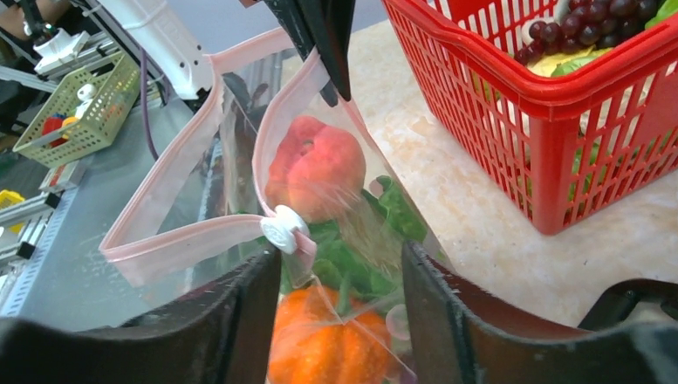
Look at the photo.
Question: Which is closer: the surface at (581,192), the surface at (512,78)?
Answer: The surface at (512,78).

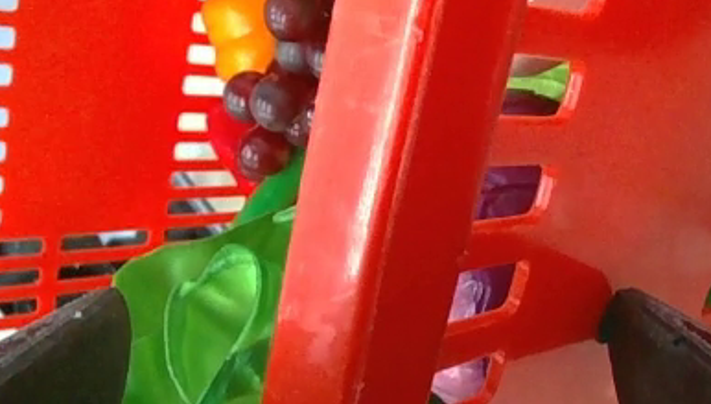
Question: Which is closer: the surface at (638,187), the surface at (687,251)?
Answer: The surface at (638,187).

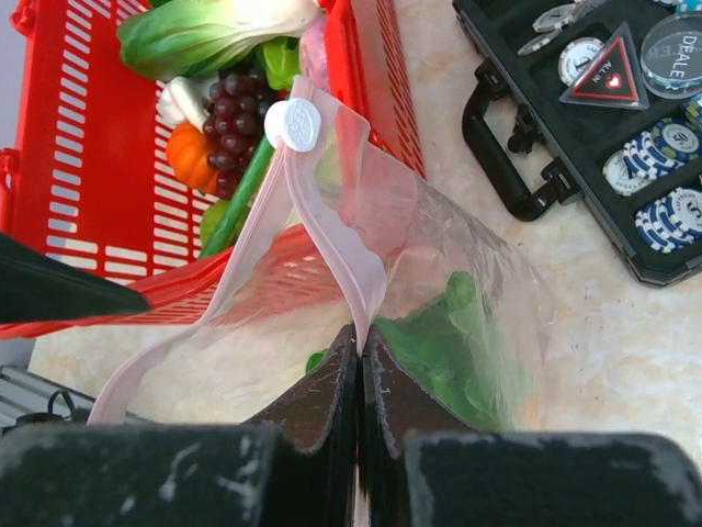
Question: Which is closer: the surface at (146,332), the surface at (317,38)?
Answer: The surface at (317,38).

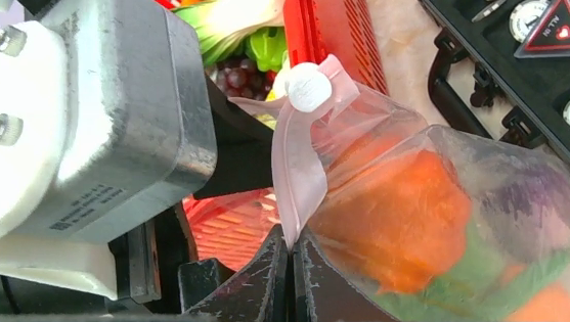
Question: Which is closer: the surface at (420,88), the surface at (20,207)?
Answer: The surface at (20,207).

